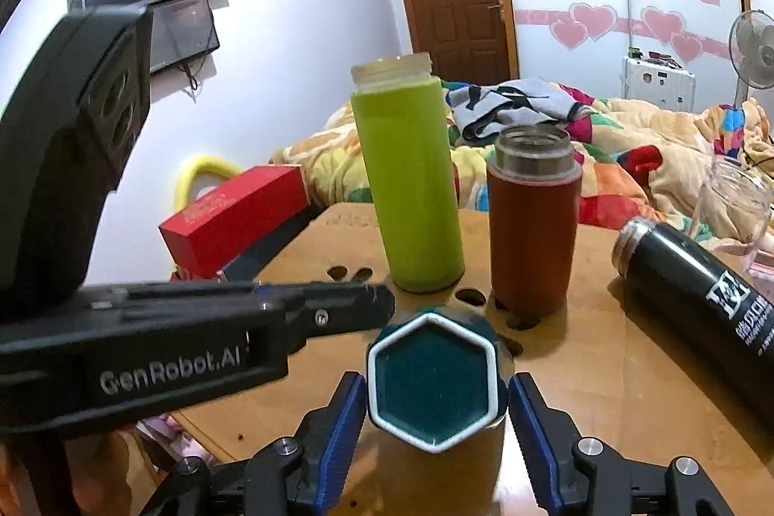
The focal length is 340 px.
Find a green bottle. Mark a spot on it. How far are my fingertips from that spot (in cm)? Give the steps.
Where the fingertips would meet: at (435, 391), depth ≈ 12.9 cm
Green bottle: at (396, 98), depth ≈ 17.9 cm
Forward = object depth - fingertip depth = 17.9 - 12.9 = 5.0 cm
Right of the fingertips ≈ -2.3 cm
Down from the fingertips ≈ -15.5 cm
Total distance = √(forward² + right² + down²) = √(5.0² + (-2.3)² + (-15.5)²) = 16.4 cm
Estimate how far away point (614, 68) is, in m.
1.48
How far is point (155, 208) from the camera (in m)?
0.93
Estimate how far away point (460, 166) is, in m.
0.54
